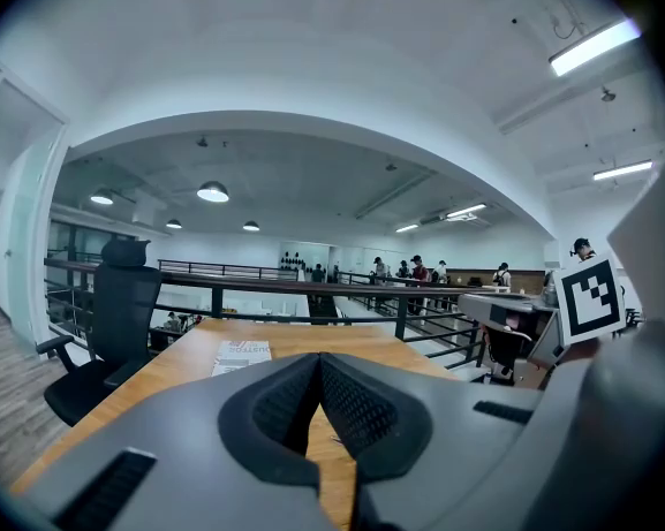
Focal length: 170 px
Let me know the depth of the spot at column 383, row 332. Maybe 1002 mm.
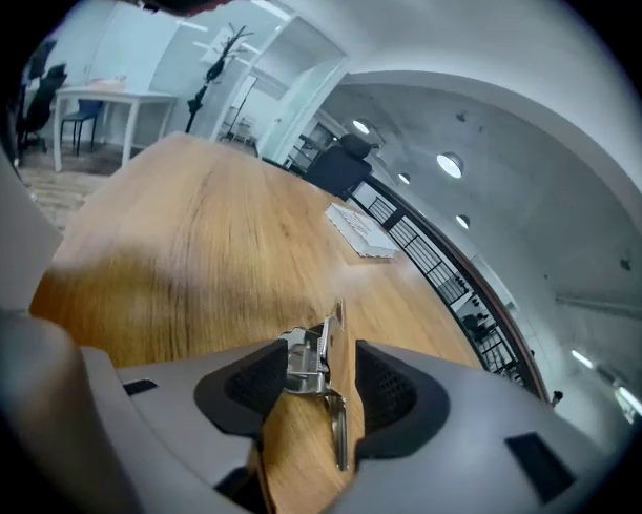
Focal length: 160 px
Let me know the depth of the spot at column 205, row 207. Maybe 190 mm.
